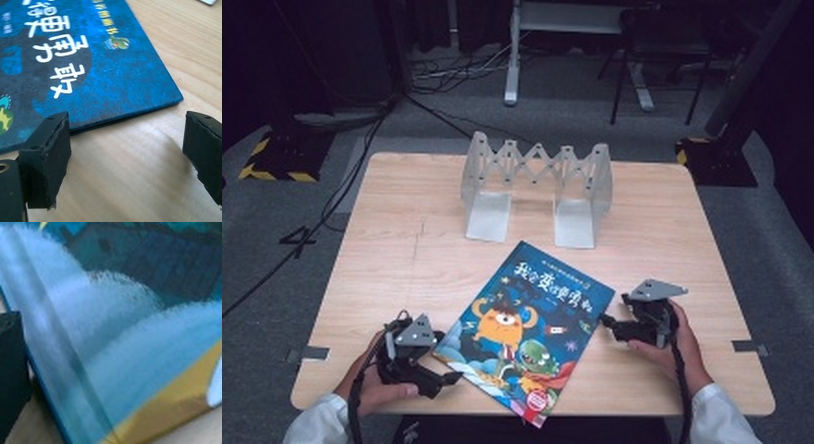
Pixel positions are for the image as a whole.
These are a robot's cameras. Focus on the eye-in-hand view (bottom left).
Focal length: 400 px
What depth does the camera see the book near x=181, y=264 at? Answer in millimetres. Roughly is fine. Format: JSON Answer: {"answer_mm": 132}
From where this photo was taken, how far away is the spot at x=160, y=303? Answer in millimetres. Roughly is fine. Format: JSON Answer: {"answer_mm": 127}
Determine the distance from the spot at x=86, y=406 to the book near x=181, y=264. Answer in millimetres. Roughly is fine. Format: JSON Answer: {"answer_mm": 56}
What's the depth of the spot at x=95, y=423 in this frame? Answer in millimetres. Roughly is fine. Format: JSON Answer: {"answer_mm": 115}
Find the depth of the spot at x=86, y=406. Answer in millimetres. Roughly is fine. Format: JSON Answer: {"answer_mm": 116}
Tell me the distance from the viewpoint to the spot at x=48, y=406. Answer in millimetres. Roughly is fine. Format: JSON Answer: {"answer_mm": 120}
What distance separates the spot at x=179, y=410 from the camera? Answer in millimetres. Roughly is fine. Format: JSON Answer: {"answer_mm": 115}
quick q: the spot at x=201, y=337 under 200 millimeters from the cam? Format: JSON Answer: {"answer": true}
